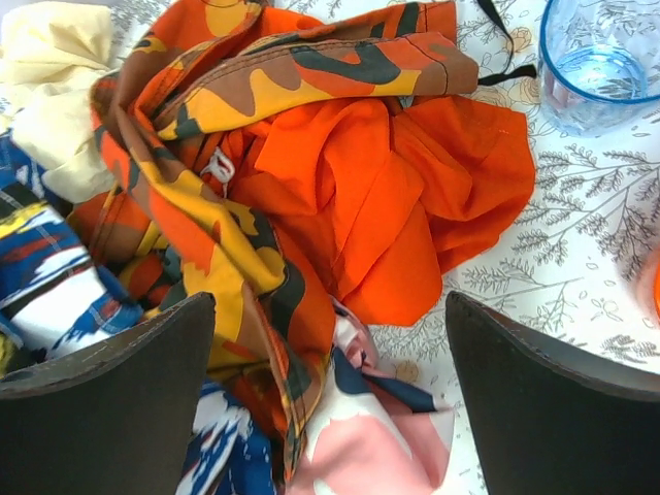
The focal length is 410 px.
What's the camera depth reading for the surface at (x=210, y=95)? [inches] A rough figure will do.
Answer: Around 11 inches
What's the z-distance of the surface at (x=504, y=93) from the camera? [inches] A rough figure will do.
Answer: Around 12 inches
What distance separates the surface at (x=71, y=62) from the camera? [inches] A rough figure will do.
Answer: Around 15 inches
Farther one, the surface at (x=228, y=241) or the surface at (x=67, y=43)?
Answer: The surface at (x=67, y=43)
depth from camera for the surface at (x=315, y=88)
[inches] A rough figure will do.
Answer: Around 10 inches
